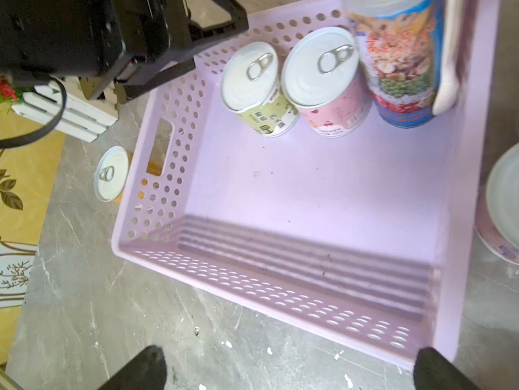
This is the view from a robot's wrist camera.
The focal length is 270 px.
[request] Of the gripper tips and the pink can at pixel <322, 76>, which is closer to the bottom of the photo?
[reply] the gripper tips
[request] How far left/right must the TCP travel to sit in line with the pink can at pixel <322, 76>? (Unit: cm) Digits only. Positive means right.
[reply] 3.4
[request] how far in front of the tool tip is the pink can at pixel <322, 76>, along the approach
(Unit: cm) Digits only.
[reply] 20.9
